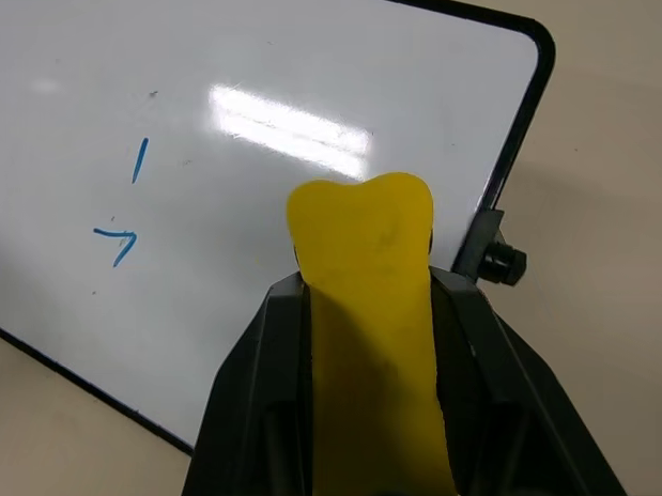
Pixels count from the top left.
Question: In terms of depth, which comes first from the camera: the eraser at (366, 312) or the point at (229, 156)? Answer in a sentence.
Answer: Of the eraser at (366, 312) and the point at (229, 156), the one in front from the camera's view is the eraser at (366, 312).

Question: What's the depth of the point at (227, 70) in this frame? Answer in a sentence.
Answer: The range from the camera to the point at (227, 70) is 14.1 cm.

Question: Which has the larger distance to the camera, the point at (337, 248) or the point at (480, 387)? Answer in a sentence.
Answer: In this photo, of the point at (337, 248) and the point at (480, 387), the more distant one is the point at (337, 248).

Question: Can you tell how far the point at (141, 408) is from the camera? Answer in a sentence.
Answer: The point at (141, 408) has a depth from the camera of 15.3 cm.

Question: Which is closer: the point at (258, 153), the point at (476, 256)? Answer in a sentence.
Answer: Between the point at (258, 153) and the point at (476, 256), the one closer to the camera is the point at (476, 256).

Question: Can you estimate how far the point at (476, 256) is from the eraser at (366, 312)? Answer in a sentence.
Answer: The distance from the eraser at (366, 312) to the point at (476, 256) is 4.3 cm.

Question: how far is the point at (141, 408) from the point at (258, 153) in real life
Answer in a sentence.
Answer: The straight-line distance between the point at (258, 153) and the point at (141, 408) is 10.3 cm.

